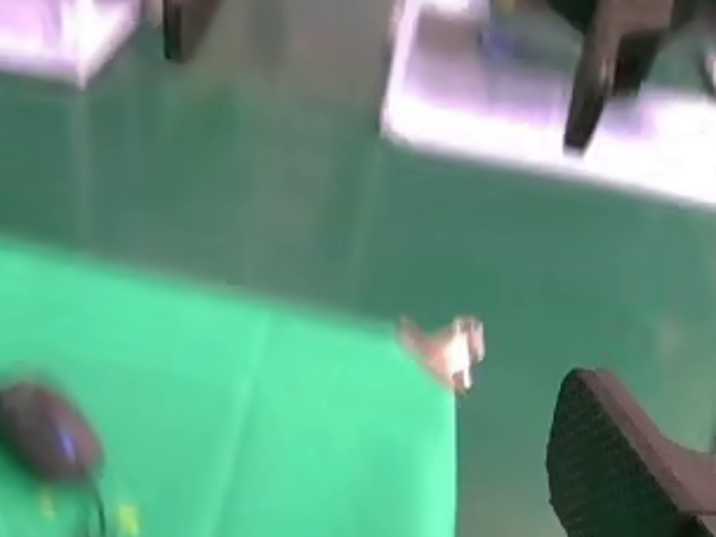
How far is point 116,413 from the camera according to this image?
755 millimetres

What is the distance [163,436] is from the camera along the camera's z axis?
0.744m

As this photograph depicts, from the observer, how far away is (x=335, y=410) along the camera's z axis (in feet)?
2.646

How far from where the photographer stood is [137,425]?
748 mm
